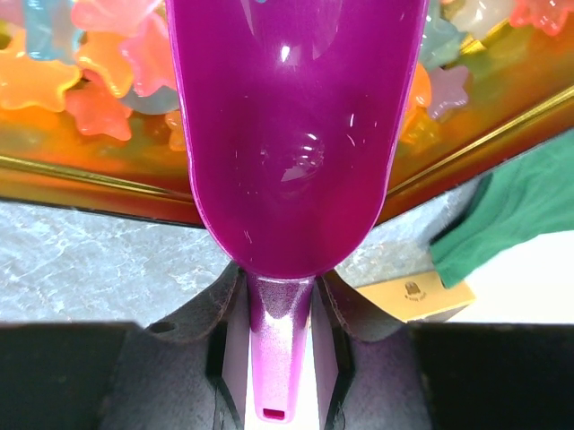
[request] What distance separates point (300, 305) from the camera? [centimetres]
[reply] 12.0
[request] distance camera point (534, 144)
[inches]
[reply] 6.1
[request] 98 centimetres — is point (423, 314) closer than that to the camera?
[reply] yes
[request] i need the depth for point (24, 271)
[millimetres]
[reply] 187
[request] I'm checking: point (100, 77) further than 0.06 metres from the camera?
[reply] yes
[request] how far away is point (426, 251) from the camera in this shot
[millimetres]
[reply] 377
